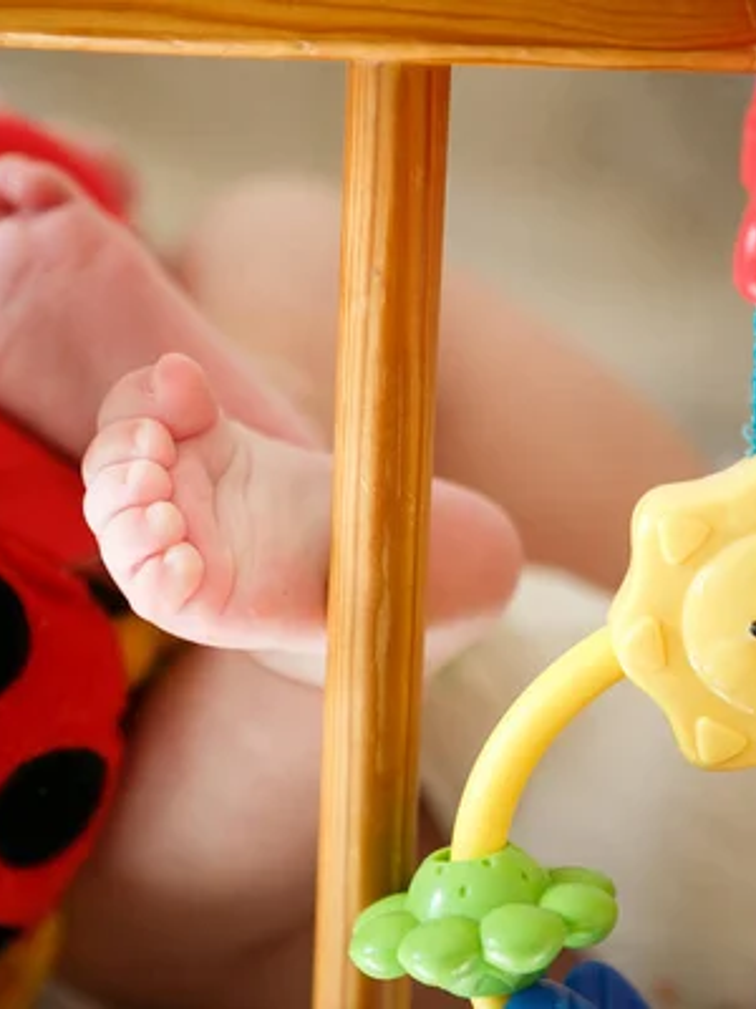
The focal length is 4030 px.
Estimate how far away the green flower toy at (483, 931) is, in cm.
69.6
